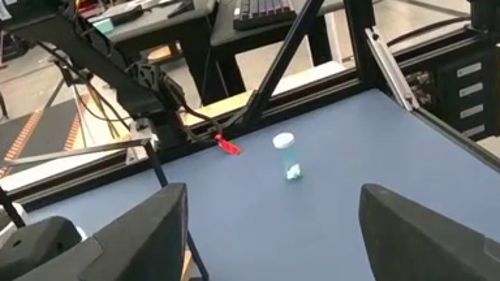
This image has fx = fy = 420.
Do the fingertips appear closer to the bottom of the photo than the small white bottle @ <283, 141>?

Yes.

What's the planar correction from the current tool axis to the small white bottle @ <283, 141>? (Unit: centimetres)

4.9cm to the right / 15.1cm down.

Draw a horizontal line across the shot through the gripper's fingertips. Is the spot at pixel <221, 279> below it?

Yes.

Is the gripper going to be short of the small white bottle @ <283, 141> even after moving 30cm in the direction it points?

Yes.

